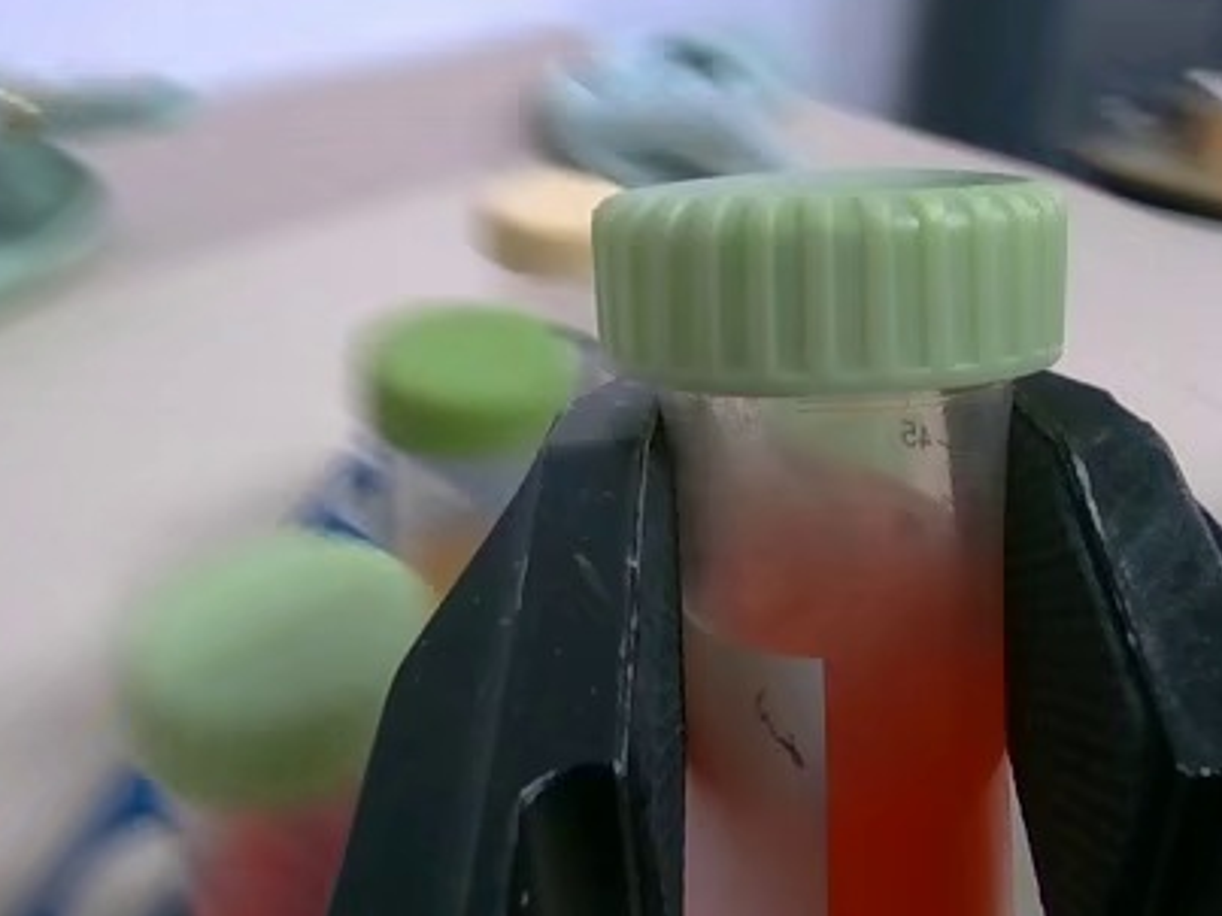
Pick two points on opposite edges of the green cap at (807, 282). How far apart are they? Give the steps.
Actual span ≈ 3.2 cm
Opposite edges: (598, 282), (1062, 282)
Span in pixels = 1062 - 598 = 464 px
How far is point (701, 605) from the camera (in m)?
0.086
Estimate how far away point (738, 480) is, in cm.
8.2
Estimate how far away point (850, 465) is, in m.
0.080
